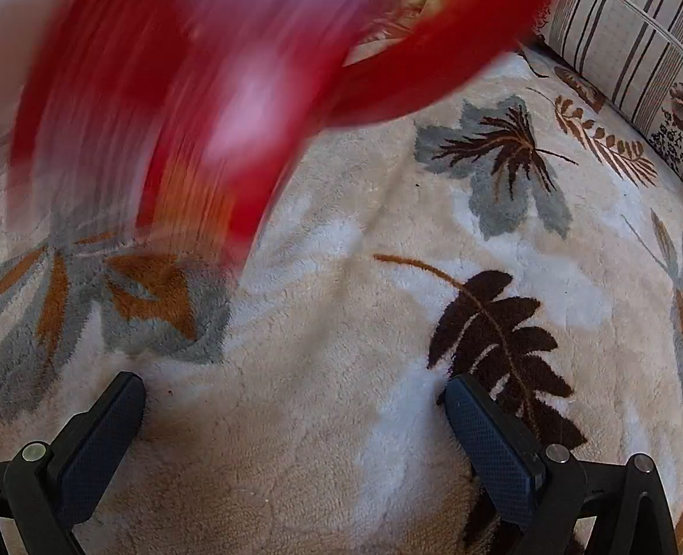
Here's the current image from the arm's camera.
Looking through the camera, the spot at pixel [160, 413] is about 3.7 inches away.
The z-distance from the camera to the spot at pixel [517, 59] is 14.0 inches.
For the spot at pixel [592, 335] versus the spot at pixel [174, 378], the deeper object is the spot at pixel [592, 335].
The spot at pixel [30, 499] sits 1.5 inches from the camera.
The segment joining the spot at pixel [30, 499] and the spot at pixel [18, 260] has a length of 5.2 inches.
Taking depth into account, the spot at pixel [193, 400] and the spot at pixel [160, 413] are 0.4 inches apart.
